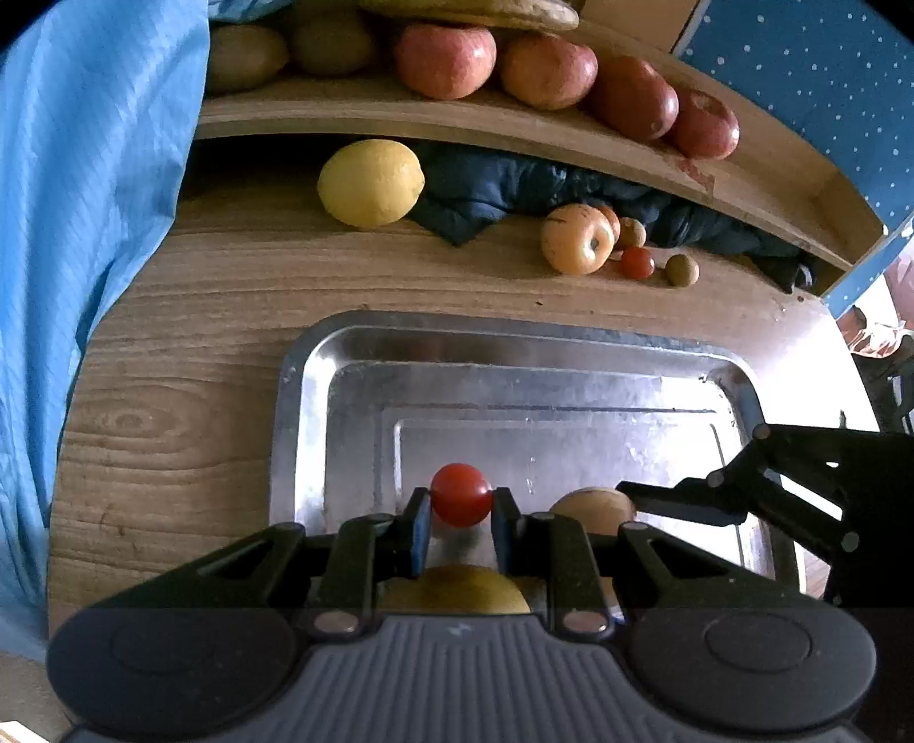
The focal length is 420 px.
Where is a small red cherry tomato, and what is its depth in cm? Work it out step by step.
Location: (461, 491)
Edges: (460, 463), (460, 527)
Size in pixels = 527 - 463 = 64 px
Physical size ≈ 2.5 cm
Distance = focal length × physical size / size in pixels = 420 × 2.5 / 64 = 16.4 cm
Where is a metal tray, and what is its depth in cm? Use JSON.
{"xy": [385, 398], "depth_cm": 19.9}
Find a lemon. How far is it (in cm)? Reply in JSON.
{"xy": [372, 182], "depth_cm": 21.0}
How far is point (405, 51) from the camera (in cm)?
18.3
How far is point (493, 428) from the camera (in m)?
0.206
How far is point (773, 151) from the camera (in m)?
0.302
